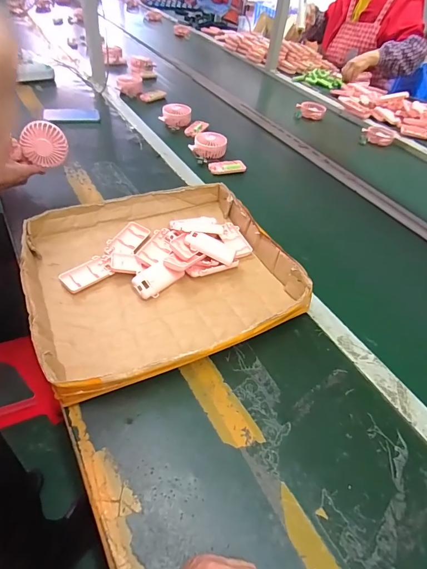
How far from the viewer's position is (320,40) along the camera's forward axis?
1565 millimetres

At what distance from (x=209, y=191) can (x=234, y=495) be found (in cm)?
54.0

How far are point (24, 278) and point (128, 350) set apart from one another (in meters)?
0.18

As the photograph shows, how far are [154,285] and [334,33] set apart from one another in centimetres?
157.6

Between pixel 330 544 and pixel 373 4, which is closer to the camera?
pixel 330 544

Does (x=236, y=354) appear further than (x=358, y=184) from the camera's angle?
No

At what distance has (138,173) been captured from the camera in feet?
2.69

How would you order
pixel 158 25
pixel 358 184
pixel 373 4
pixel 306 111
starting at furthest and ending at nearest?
pixel 158 25
pixel 373 4
pixel 306 111
pixel 358 184

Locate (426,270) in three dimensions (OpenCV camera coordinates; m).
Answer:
(0.484, -0.031, 0.773)

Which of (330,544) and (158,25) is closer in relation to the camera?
(330,544)

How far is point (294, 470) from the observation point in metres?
0.41

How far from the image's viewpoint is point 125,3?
6.400 feet

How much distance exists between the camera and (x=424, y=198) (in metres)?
0.99

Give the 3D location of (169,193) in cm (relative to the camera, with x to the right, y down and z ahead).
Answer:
(-9.0, -18.6, 69.6)

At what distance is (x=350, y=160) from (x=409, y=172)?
0.21 m

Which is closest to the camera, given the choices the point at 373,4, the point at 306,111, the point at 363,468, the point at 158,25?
the point at 363,468

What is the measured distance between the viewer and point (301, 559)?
35.5 cm

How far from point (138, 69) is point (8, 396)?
1263mm

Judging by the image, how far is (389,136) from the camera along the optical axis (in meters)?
1.05

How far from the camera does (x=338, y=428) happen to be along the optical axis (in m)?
0.45

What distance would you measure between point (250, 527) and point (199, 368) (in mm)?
196

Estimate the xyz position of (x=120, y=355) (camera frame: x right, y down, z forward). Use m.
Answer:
(-0.132, 0.101, 0.486)

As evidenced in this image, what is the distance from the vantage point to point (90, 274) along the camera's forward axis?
576mm
